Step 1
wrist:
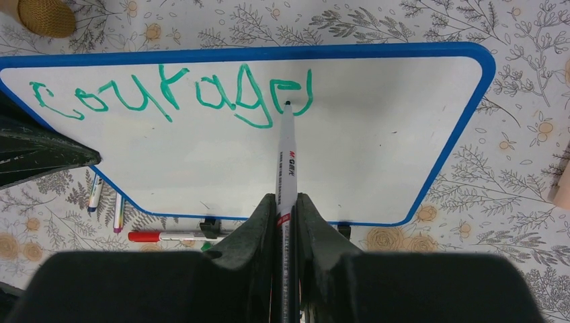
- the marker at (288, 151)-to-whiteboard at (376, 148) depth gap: 64 millimetres
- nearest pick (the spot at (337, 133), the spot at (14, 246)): the spot at (337, 133)
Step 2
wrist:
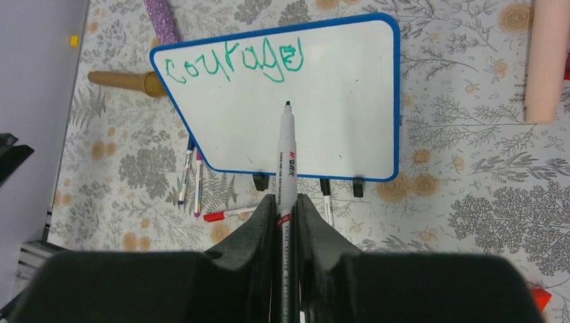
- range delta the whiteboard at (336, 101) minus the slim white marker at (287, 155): 181 millimetres
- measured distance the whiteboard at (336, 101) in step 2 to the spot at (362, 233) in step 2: 196 millimetres
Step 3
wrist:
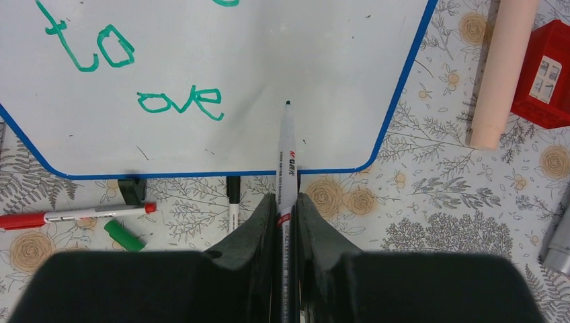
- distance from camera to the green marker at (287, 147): 149 millimetres
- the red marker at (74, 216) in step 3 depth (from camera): 274 millimetres
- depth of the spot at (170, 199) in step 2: 546 millimetres
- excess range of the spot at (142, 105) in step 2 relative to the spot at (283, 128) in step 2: 438 millimetres
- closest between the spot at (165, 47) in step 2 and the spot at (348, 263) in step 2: the spot at (348, 263) in step 2
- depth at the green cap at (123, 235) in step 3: 281 millimetres
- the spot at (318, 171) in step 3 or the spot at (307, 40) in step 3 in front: the spot at (307, 40) in step 3
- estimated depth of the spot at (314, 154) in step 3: 270 millimetres
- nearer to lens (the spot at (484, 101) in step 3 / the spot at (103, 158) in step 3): the spot at (103, 158) in step 3
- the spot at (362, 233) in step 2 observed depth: 413 millimetres
